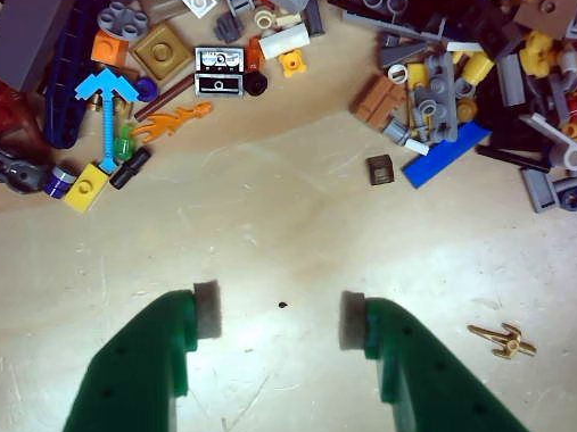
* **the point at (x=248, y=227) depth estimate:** 6.8 in
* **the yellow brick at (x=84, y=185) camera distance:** 6.5 in
